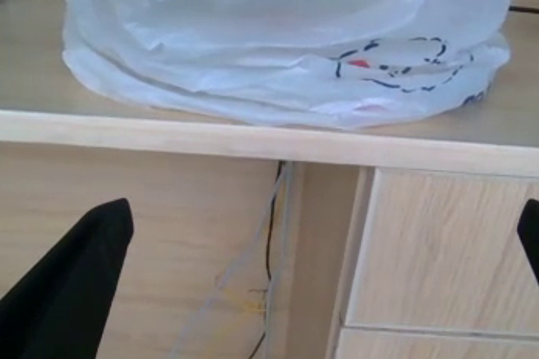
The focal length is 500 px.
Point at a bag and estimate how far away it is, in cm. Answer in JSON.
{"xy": [279, 17], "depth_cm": 23.0}
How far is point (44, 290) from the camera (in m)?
0.09
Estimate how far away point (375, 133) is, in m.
0.27
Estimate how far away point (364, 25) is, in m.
0.23
